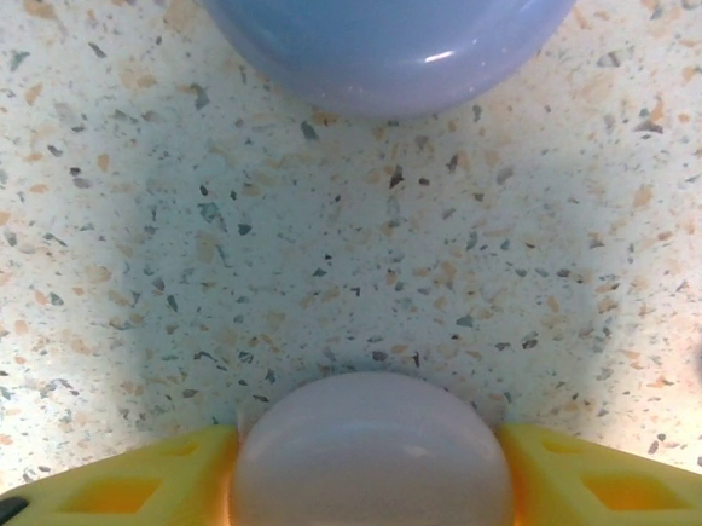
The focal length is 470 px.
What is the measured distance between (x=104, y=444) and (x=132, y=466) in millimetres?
26

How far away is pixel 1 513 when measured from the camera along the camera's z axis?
0.061 meters

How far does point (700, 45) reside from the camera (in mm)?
67

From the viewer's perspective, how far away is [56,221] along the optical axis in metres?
0.079

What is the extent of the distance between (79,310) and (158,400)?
0.022m

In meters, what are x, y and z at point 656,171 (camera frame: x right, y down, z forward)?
(0.048, -0.014, 0.073)

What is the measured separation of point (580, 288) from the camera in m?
0.080

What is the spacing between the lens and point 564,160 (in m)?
0.073

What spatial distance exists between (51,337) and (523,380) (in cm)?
8.7

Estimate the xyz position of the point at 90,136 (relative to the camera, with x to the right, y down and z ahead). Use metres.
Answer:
(-0.041, -0.020, 0.074)

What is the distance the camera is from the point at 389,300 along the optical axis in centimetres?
8.2

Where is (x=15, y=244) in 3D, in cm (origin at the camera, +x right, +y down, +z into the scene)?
(-5.7, -0.3, 8.1)

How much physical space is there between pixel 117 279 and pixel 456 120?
6.2 centimetres

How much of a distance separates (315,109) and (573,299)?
0.053 m

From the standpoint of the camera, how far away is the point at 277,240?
79 mm

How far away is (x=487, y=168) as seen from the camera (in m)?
0.074

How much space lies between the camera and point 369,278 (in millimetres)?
80
